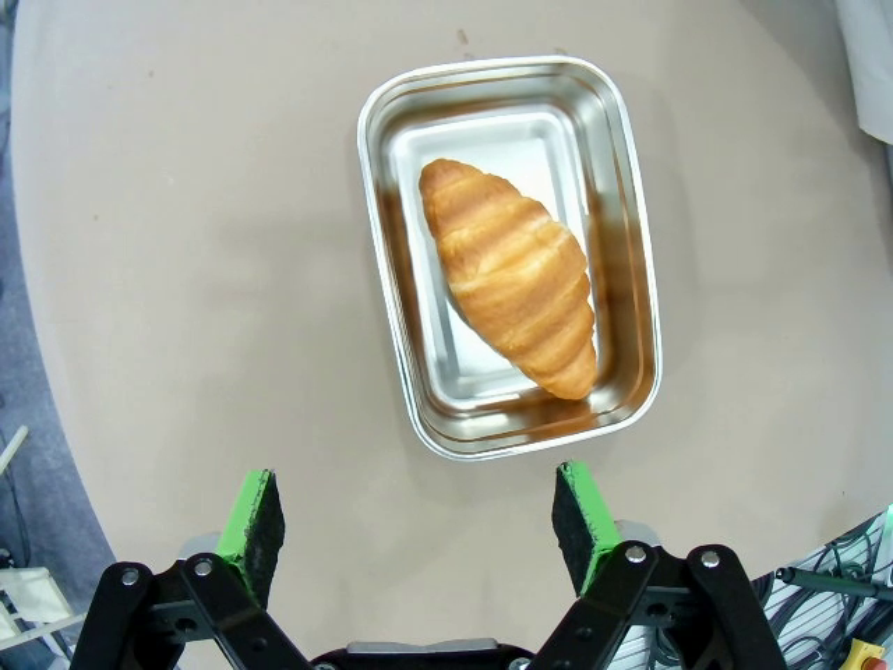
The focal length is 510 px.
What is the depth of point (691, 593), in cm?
8.5
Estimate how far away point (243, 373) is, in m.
0.288
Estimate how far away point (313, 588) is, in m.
0.320
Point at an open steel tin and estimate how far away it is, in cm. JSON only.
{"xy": [631, 237], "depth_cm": 25.2}
